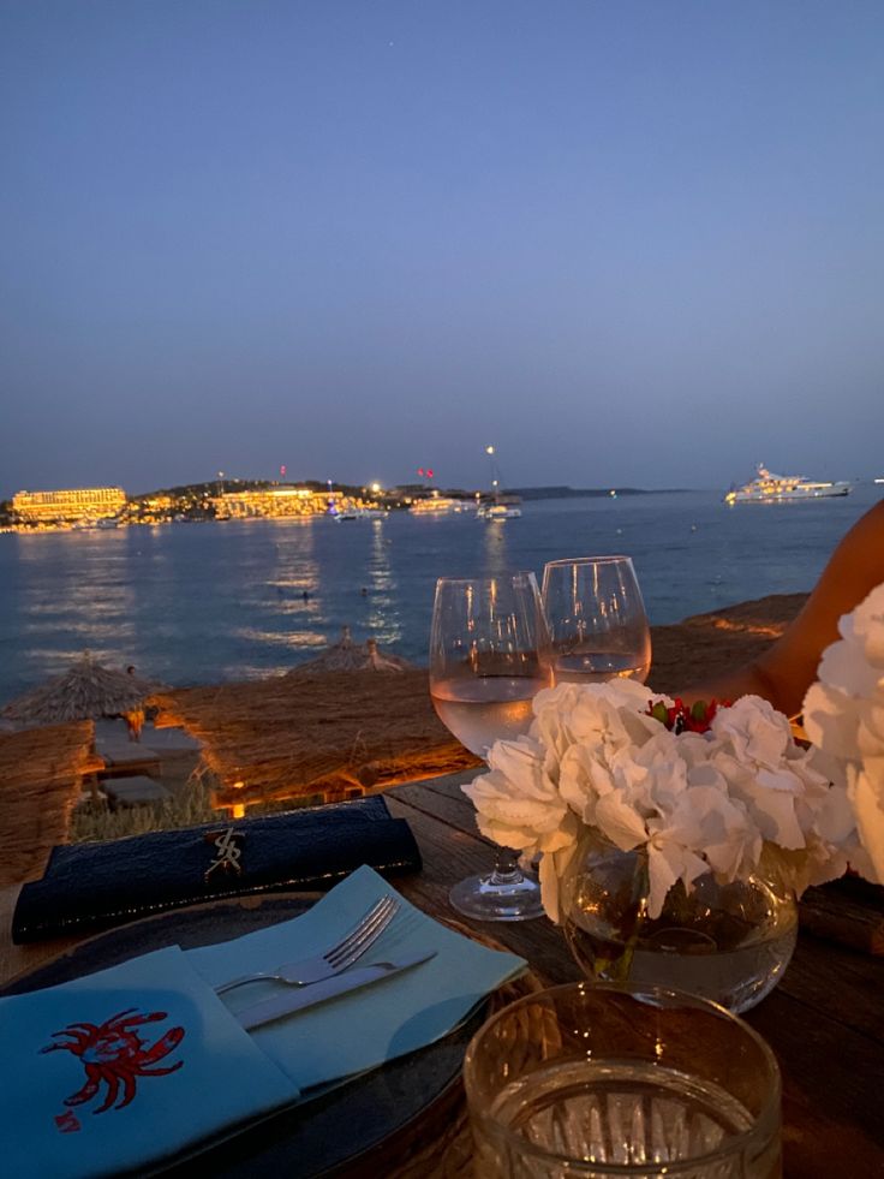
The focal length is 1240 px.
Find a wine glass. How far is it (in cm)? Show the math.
Position in the image: (490, 701)
Opposite edges: (485, 578), (497, 920)
Apparent size = sqrt((497 - 485)^2 + (920 - 578)^2) = 342 px
Real size ≈ 23.5 cm
Distance from the camera = focal length * real size / apparent size = 1240 * 23.5 / 342 = 85.2 cm
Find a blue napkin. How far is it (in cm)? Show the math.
Position in the image: (370, 1006)
Opposite edges: (209, 982), (524, 968)
Apparent size = sqrt((524 - 209)^2 + (982 - 968)^2) = 315 px
Real size ≈ 16.2 cm
Distance from the camera = focal length * real size / apparent size = 1240 * 16.2 / 315 = 63.8 cm
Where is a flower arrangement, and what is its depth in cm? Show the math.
Position in the image: (664, 789)
Opposite edges: (466, 785), (852, 814)
Apparent size = sqrt((852 - 466)^2 + (814 - 785)^2) = 387 px
Real size ≈ 18.8 cm
Distance from the camera = focal length * real size / apparent size = 1240 * 18.8 / 387 = 60.2 cm
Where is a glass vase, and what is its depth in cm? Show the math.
Position in the image: (684, 933)
Opposite edges: (561, 899), (789, 957)
Apparent size = sqrt((789 - 561)^2 + (957 - 899)^2) = 235 px
Real size ≈ 12.0 cm
Distance from the camera = focal length * real size / apparent size = 1240 * 12.0 / 235 = 63.3 cm
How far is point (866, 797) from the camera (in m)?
0.421
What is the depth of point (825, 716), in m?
0.429
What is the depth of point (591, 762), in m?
0.604
